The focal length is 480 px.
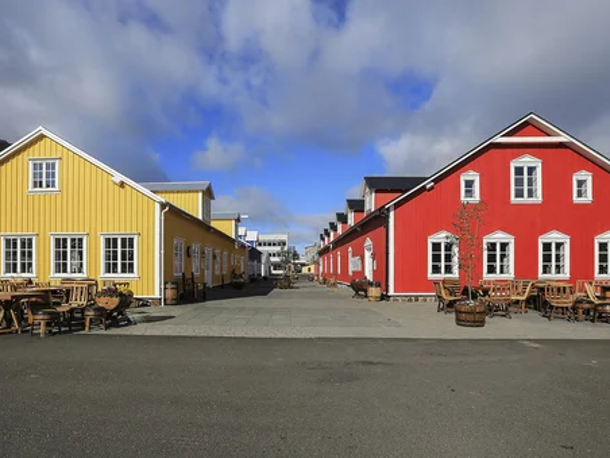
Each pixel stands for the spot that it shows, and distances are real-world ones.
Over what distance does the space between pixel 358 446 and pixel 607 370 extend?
509 cm

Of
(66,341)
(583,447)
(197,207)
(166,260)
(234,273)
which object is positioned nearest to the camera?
(583,447)

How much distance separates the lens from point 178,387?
606 cm

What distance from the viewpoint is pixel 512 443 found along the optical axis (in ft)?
14.4

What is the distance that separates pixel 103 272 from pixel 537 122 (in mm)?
18045

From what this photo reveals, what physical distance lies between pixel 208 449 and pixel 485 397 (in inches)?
134

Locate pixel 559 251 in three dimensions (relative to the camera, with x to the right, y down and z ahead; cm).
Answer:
(1034, 94, 2004)

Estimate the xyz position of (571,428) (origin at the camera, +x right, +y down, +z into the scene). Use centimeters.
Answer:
(259, 194, 479)

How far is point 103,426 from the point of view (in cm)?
460

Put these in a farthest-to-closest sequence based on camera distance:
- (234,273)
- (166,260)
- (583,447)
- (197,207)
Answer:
(234,273) > (197,207) > (166,260) > (583,447)

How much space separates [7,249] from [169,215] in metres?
6.32

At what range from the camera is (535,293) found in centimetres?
1680

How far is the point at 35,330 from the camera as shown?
10.7 metres

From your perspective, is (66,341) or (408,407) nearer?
(408,407)

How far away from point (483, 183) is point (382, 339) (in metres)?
12.2

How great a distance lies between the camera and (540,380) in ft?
22.0

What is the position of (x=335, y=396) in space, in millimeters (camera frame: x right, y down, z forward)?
(360, 2003, 5774)

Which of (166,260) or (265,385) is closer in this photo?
(265,385)

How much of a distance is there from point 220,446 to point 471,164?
1803cm

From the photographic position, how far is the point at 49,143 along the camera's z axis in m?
18.0

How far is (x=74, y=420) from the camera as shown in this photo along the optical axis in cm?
473

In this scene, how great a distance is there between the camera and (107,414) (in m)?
4.96

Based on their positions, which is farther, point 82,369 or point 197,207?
point 197,207
